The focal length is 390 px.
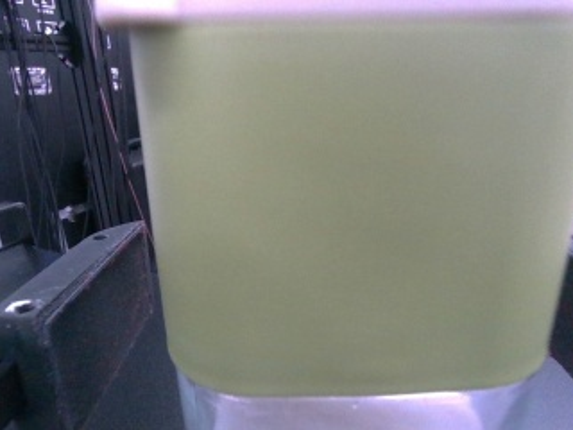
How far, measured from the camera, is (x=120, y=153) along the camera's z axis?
3.919ft

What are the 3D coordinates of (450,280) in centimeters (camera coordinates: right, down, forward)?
(2.3, 0.9, 5.4)

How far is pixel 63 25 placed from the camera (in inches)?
40.71

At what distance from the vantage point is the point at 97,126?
1.107 metres

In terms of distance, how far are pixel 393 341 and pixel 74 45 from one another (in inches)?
48.74

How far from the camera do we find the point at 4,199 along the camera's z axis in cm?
161.1

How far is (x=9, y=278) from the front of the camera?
0.802ft

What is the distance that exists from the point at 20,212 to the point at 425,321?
0.300 metres

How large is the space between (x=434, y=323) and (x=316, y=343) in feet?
0.057

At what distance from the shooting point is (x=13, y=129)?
1610 millimetres

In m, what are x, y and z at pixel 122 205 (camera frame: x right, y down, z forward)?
(-0.536, -0.032, 1.278)

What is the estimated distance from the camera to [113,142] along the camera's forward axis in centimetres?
115.2

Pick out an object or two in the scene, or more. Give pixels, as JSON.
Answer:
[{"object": "white lid", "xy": [360, 8]}]

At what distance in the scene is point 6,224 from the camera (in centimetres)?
162.9

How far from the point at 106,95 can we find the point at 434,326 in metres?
1.211
